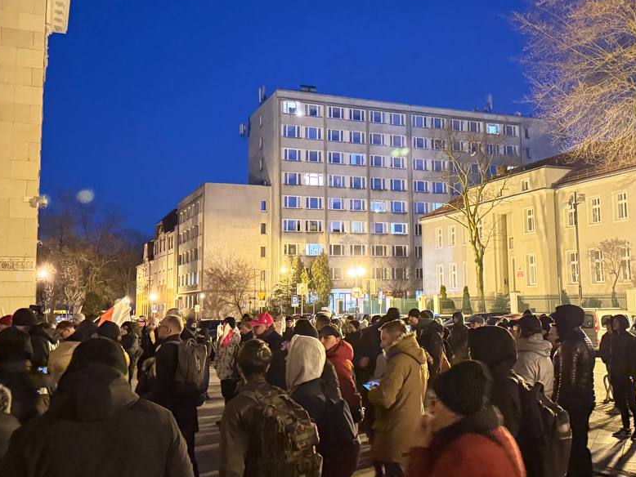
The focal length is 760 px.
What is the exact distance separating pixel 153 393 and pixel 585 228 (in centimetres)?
4518

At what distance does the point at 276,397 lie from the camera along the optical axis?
14.4 ft

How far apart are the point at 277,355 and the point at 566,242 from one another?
46467 millimetres

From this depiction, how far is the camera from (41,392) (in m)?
6.57

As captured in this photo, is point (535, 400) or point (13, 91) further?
point (13, 91)

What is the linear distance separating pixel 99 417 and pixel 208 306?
75.9m

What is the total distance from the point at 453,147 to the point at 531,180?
272 inches

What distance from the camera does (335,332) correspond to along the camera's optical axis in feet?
27.8

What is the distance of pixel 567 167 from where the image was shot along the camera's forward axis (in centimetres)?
5223

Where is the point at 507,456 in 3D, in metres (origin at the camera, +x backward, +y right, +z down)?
(-3.29, 0.82, 0.95)

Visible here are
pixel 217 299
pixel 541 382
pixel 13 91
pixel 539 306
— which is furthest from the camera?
pixel 217 299

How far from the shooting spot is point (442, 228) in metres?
64.5

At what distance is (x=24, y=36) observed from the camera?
23.8 metres

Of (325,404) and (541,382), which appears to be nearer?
(325,404)

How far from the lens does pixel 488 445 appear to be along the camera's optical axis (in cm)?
325

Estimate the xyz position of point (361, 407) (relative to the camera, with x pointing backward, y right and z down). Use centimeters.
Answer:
(-1142, 66, 251)

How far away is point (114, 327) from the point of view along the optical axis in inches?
312

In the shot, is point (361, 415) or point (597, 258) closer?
point (361, 415)

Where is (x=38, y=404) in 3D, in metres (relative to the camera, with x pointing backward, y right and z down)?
(-6.43, -2.24, 1.33)

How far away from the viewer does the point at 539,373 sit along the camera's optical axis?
263 inches

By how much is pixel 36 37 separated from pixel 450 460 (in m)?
23.7

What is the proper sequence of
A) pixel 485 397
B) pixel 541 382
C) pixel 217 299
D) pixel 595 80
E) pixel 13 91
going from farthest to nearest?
1. pixel 217 299
2. pixel 595 80
3. pixel 13 91
4. pixel 541 382
5. pixel 485 397

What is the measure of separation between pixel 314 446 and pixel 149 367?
7.73 meters
